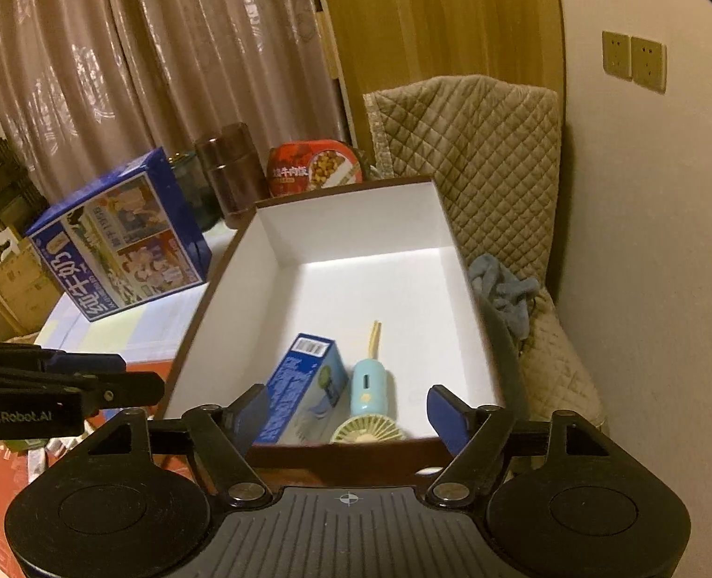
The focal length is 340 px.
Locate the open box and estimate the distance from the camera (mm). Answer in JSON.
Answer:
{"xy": [237, 283], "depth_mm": 386}

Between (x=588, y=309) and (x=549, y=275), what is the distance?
0.205 m

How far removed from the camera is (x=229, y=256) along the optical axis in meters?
0.379

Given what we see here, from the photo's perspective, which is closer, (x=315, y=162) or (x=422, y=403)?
(x=422, y=403)

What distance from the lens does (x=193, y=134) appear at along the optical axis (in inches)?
53.11

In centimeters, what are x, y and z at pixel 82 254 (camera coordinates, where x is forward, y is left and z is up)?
(44.3, 44.5, 6.4)

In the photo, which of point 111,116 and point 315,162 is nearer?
point 315,162

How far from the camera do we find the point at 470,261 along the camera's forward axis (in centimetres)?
78.2

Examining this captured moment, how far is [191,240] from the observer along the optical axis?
0.521 meters

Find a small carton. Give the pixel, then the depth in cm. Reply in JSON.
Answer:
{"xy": [303, 386], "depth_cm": 28.2}

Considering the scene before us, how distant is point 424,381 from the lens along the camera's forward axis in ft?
1.107

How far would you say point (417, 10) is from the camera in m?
0.506

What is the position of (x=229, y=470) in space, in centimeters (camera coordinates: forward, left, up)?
(6.2, 2.6, -3.7)

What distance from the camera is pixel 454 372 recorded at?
337 mm

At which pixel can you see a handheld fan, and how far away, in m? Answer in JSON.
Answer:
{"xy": [370, 405], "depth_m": 0.297}

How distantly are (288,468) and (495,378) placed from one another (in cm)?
14.4

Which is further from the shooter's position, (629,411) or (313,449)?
(629,411)

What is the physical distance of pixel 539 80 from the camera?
0.592m

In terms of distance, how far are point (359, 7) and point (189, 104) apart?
110.6 centimetres

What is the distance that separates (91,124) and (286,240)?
5.246 feet
